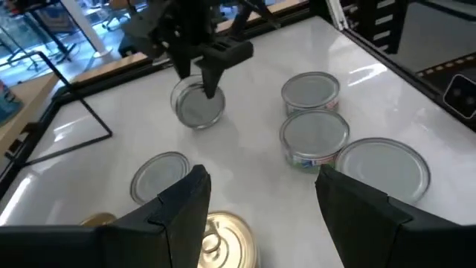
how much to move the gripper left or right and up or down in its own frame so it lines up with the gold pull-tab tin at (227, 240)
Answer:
left by 2.3 cm, down by 11.5 cm
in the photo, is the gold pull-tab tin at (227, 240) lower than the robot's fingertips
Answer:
yes
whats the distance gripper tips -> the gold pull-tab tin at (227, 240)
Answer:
14.5 cm
